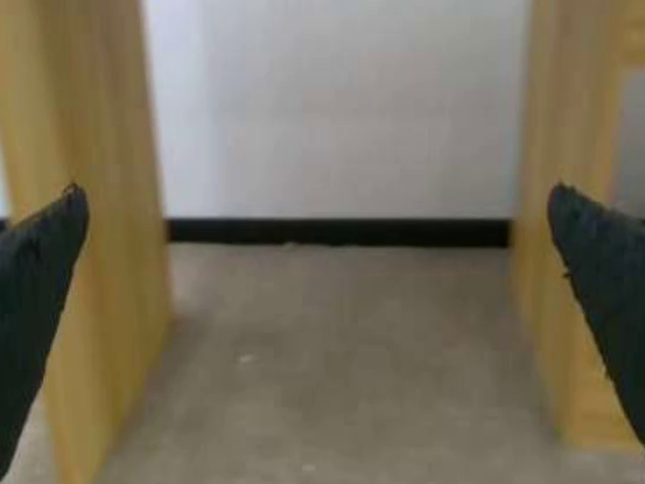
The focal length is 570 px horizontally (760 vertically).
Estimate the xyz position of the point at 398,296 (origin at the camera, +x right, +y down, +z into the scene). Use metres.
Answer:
(0.144, 0.077, 1.117)

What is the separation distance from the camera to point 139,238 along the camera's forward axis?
34.79 inches

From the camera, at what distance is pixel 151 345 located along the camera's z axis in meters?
0.952

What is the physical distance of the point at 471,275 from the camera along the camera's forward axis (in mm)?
1160

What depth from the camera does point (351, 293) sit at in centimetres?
113.0

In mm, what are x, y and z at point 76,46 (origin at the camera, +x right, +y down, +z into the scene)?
(-304, -182, 668)

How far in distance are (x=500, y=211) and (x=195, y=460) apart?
0.742m

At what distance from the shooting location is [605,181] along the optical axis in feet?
2.281

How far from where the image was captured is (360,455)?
80.2cm

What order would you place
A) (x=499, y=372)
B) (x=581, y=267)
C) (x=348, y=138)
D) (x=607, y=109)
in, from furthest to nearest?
(x=348, y=138) → (x=499, y=372) → (x=607, y=109) → (x=581, y=267)

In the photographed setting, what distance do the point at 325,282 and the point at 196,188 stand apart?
0.346 m

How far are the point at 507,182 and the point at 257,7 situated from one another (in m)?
0.580

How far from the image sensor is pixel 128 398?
2.824 feet

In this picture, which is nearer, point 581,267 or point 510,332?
point 581,267

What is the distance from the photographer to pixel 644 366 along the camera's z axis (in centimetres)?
10.1

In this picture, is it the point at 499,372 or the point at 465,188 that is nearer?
the point at 499,372

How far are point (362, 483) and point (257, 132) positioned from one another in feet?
2.105

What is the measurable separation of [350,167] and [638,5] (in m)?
0.657

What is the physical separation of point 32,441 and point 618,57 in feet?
2.866

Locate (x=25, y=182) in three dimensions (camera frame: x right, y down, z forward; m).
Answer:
(-0.320, -0.048, 0.582)

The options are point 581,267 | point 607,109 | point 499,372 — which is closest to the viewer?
point 581,267

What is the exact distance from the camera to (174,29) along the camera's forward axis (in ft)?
3.805

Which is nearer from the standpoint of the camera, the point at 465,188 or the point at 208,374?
the point at 208,374
